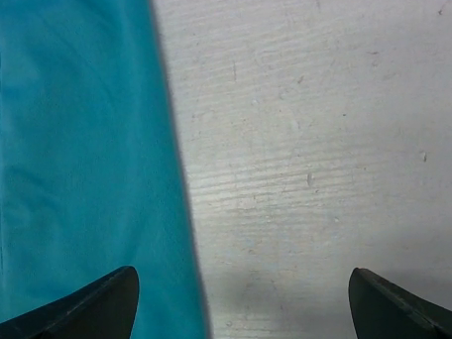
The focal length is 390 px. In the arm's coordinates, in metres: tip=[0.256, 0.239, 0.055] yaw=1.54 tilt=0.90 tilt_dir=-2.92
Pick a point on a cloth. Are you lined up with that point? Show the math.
Cloth: at (55, 178)
Going straight down, the gripper lands at: (265, 262)
Error right in the image ≈ -0.122 m
Error up in the image ≈ 0.044 m
Image right, in the arm's axes = (cos(yaw), sin(yaw)) = (cos(1.54), sin(1.54)) = (0.031, 1.000)
Image up, in the arm's axes = (-sin(yaw), cos(yaw)) = (-1.000, 0.031)
Move = error right × image right + error up × image up = -0.122 × (0.031, 1.000) + 0.044 × (-1.000, 0.031) = (-0.048, -0.121) m
Target = tip + move = (0.256, 0.239) + (-0.048, -0.121) = (0.208, 0.118) m
Distance to move = √((-0.048)² + (-0.121)²) = 0.130 m
Lined up (within 0.02 m)? 0.130 ≥ 0.02, so no
